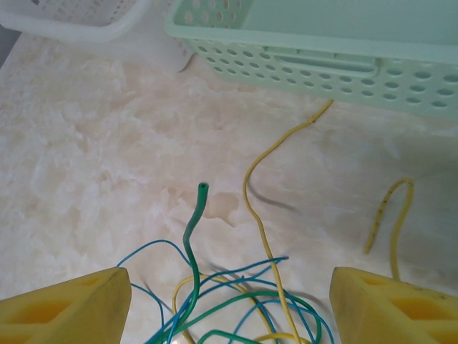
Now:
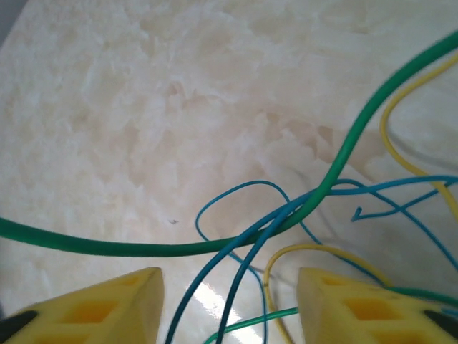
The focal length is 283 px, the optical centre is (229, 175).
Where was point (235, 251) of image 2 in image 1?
[155, 291]
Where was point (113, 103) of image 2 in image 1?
[58, 191]
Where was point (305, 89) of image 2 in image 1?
[190, 169]
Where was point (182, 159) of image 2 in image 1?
[114, 229]
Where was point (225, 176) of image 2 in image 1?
[145, 237]
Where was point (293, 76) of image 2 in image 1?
[182, 161]
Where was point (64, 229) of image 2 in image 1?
hidden
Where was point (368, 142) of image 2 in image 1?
[228, 201]
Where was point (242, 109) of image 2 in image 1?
[152, 187]
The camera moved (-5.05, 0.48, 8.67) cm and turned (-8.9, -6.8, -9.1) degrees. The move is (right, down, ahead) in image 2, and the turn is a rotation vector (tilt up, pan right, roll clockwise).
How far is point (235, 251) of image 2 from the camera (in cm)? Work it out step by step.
Match in image 1: (155, 291)
Lens distortion: small
With the camera's turn undone = (155, 291) rotated by (8.9, 6.8, 9.1) degrees = (180, 231)
Disparity in x = 180 - 235 = -55 px
Pixels from centre = 180 - 229 = -49 px
Depth = (focal length * move right - pixels from centre * move ahead) / disparity = (283 * (-5.05) - (-49) * 8.67) / (-55) = (-1429.15 - (-424.83)) / (-55) = -1004.32 / (-55) = 18.3 cm
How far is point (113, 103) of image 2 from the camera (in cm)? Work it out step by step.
Match in image 1: (58, 191)
Lens distortion: small
With the camera's turn undone = (58, 191) rotated by (8.9, 6.8, 9.1) degrees = (102, 124)
Disparity in y = 124 - 103 = 21 px
Pixels from centre = 124 - 175 = -51 px
Depth = (focal length * move down - pixels from centre * move ahead) / disparity = (283 * 0.48 - (-51) * 8.67) / 21 = (135.84 - (-442.17)) / 21 = 578.01 / 21 = 27.5 cm
